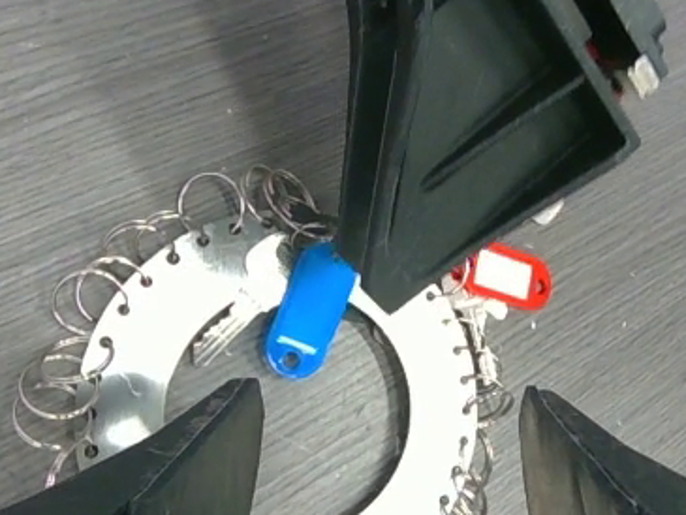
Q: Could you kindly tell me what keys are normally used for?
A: Opening and closing locks
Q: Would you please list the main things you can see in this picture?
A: There is a curved metal plate with rings, some keys, a blue tag, a red tag and black gripper parts on a grey wood-grain surface.
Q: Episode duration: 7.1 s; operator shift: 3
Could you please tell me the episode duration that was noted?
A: 7.1 s
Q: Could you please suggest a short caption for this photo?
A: Gripper over a curved key holder
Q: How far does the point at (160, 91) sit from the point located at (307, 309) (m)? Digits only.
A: 0.09
